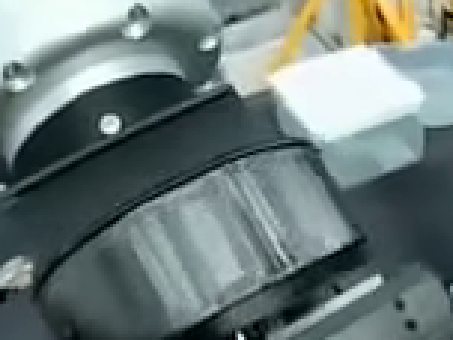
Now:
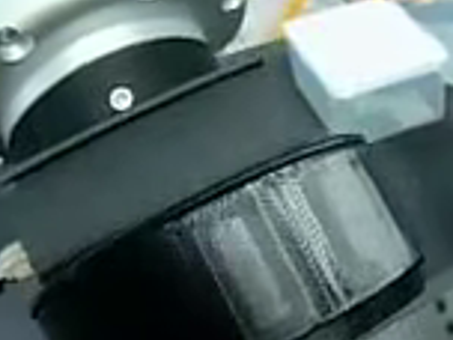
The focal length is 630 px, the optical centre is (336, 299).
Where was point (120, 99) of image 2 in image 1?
[110, 125]
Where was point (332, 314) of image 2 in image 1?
[279, 276]
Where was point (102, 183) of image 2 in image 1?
[94, 195]
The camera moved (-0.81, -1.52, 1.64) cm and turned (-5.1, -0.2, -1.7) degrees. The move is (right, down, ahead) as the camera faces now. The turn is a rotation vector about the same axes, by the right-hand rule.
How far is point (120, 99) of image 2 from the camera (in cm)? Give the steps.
Match in image 1: (110, 125)
Lens distortion: too large to triangulate
Estimated depth ≈ 13.1 cm
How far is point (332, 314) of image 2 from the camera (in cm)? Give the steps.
Match in image 1: (279, 276)
Lens distortion: small
Corrected for the turn = (279, 276) rotated by (5.1, 0.2, 1.7) degrees = (282, 218)
Disparity in y = 218 - 314 = -96 px
Pixels from centre = 218 - 299 = -81 px
Depth = (focal length · move down - pixels from centre · move ahead) / disparity = (630 · (-1.52) - (-81) · 1.64) / (-96) = (-957.6 - (-132.84)) / (-96) = -824.76 / (-96) = 8.6 cm
